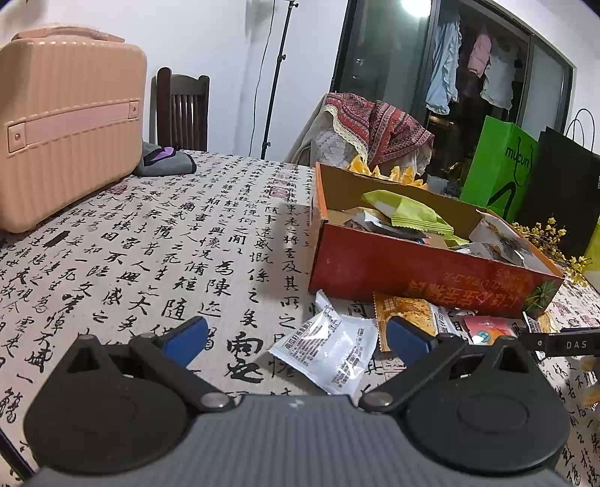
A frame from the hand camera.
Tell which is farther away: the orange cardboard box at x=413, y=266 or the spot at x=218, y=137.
The spot at x=218, y=137, it's more distant.
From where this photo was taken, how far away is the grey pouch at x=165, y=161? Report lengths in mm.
Estimated at 483 millimetres.
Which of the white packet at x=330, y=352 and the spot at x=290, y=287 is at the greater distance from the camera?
The spot at x=290, y=287 is more distant.
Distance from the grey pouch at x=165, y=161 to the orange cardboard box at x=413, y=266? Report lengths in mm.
Roughly 477 millimetres.
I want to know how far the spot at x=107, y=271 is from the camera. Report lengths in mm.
Its depth is about 213 millimetres.
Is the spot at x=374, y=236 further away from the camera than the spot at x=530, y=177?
No
